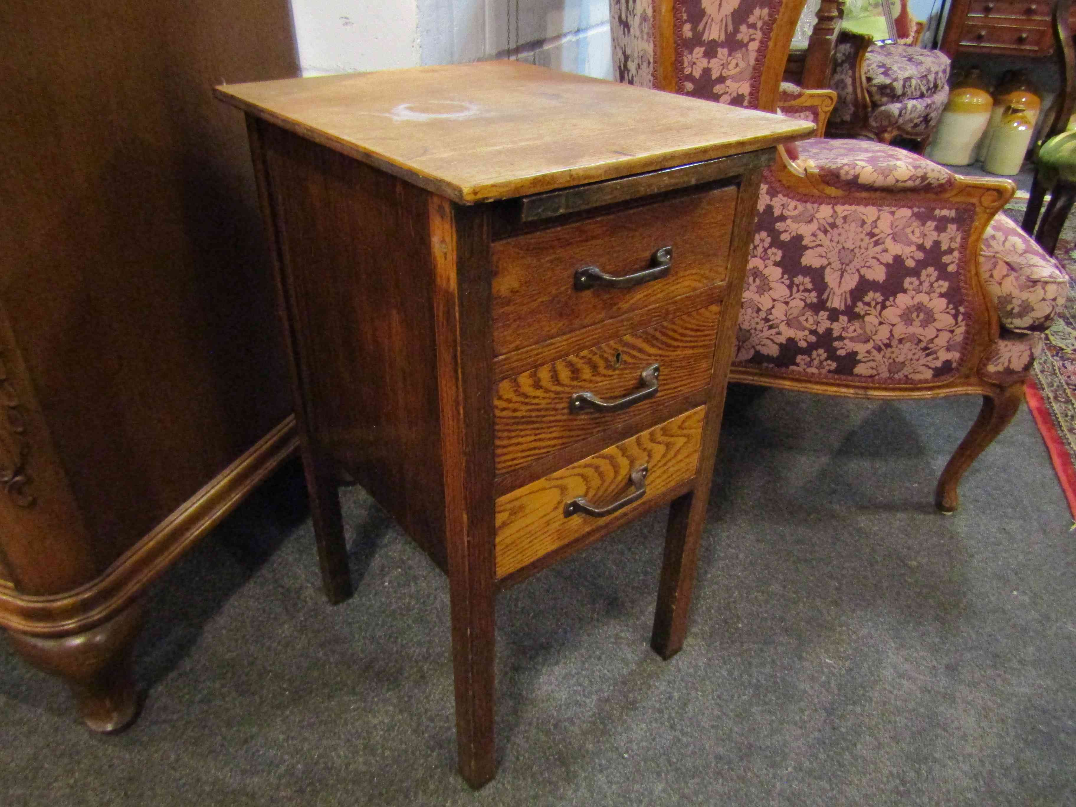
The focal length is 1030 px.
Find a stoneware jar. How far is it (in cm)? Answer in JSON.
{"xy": [962, 121], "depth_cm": 371.3}
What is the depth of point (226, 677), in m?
1.47
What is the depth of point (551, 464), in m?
1.15
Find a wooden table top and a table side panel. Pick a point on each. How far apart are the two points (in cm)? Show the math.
Wooden table top: at (507, 126), depth ≈ 108.1 cm
Table side panel: at (363, 325), depth ≈ 117.6 cm
Difference in the image plane ≈ 26.2 cm
Depth difference = 117.6 - 108.1 = 9.5 cm
Total distance = √(difference in the image plane² + depth difference²) = √(26.2² + 9.5²) = 27.9 cm
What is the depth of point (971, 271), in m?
1.58
